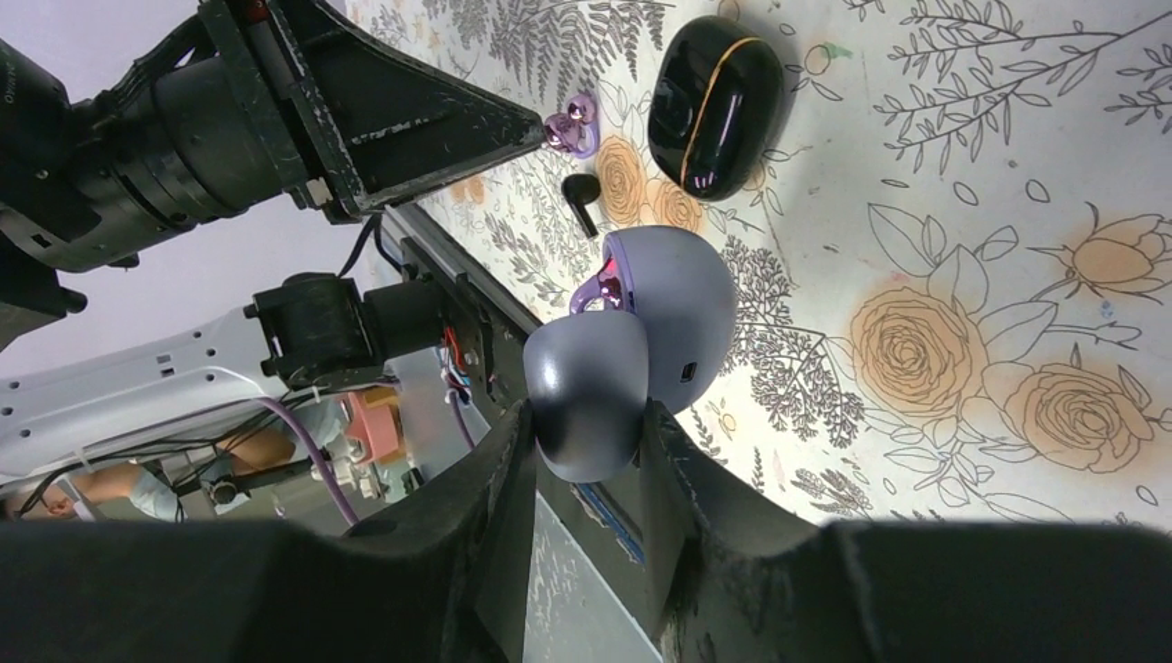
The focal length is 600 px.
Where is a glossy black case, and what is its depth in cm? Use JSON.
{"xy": [713, 113], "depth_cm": 17.9}
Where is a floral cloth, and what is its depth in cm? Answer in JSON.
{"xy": [941, 234], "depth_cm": 15.4}
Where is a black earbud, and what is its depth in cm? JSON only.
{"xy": [579, 185], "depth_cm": 27.8}
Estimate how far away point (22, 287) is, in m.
0.233
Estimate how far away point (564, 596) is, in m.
0.484
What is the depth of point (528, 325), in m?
0.402
